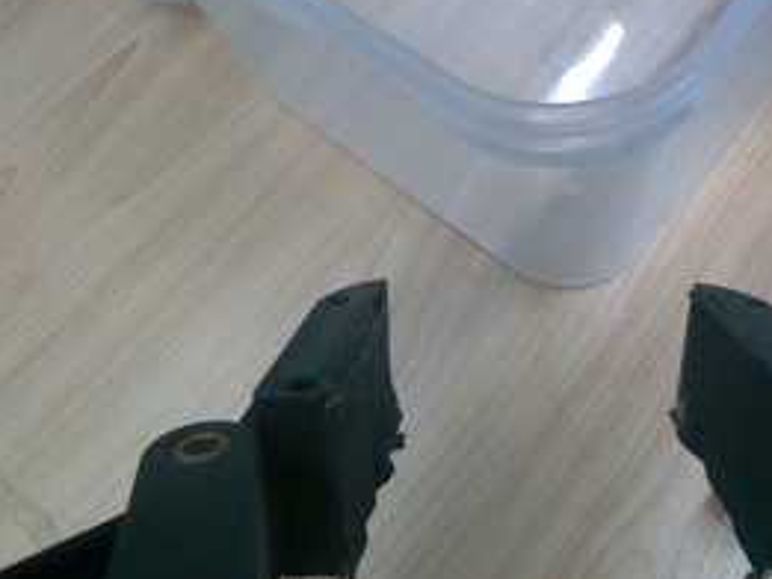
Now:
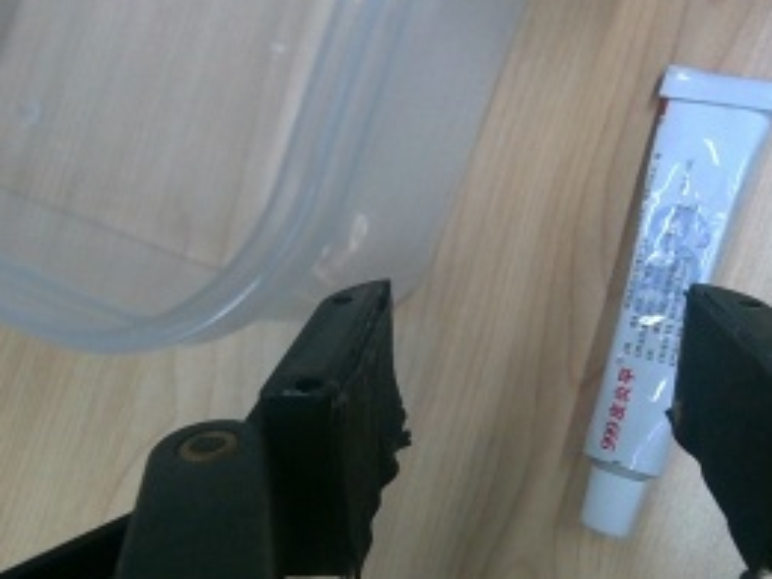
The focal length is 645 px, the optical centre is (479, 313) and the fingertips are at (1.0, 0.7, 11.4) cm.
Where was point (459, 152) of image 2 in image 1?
[692, 178]
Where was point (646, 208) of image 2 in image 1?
out of view
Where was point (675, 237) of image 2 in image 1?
out of view
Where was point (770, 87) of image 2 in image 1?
out of view
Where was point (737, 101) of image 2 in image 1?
out of view
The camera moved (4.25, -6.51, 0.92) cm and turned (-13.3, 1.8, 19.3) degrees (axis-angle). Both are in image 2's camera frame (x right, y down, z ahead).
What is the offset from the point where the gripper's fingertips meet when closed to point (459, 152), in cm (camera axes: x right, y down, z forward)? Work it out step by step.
In image 1: (692, 178)
Lens distortion: small
Without the rotation = (692, 178) rotated by (13.3, -1.8, -19.3) degrees = (601, -52)
Disparity in y = -52 - 152 = -204 px
Pixels from centre = -52 - 313 = -365 px
Depth = (focal length * move down - pixels from centre * move ahead) / disparity = (645 * (-6.51) - (-365) * 0.92) / (-204) = (-4198.95 - (-335.8)) / (-204) = -3863.15 / (-204) = 18.9 cm
Right of the camera = (x - centre x) * depth / focal length = (459 - 479) * 18.9 / 645 = -0.6 cm
Down from the camera = (y - centre y) * depth / focal length = (152 - 313) * 18.9 / 645 = -4.7 cm
Offset = (right, down, depth) - fingertips = (-0.6, -4.7, 18.9) - (1.0, 0.7, 11.4) = (-1.6, -5.4, 7.5) cm
Between the fingers? no
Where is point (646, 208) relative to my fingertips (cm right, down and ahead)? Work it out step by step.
In image 1: out of view, so can't triangulate
Depth ≈ 17.5 cm
Right of the camera = (x - centre x) * depth / focal length = (646 - 479) * 17.5 / 645 = 4.5 cm
Down from the camera = (y - centre y) * depth / focal length = (208 - 313) * 17.5 / 645 = -2.8 cm
Offset = (right, down, depth) - fingertips = (4.5, -2.8, 17.5) - (1.0, 0.7, 11.4) = (3.5, -3.5, 6.1) cm
Between the fingers? no
